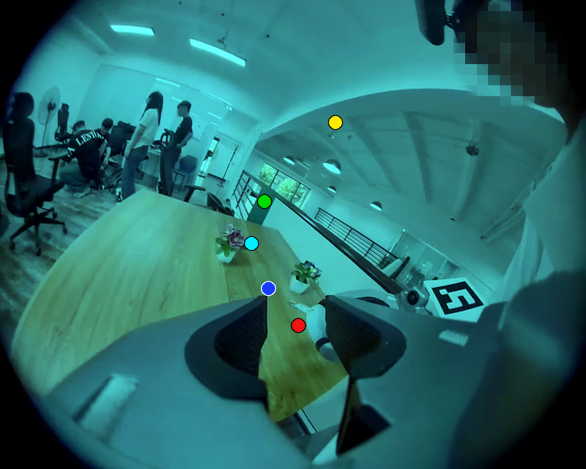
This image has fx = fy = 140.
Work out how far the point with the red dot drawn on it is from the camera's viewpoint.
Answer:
16.2 inches.
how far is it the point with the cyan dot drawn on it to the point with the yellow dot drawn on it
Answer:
~164.5 inches
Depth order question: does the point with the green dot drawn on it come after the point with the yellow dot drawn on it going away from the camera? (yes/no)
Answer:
No.
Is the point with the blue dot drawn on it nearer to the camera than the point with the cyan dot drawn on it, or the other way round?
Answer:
Pretty sure it's the point with the blue dot drawn on it.
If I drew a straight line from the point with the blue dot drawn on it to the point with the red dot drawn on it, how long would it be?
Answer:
Around 7.0 inches, point to point.
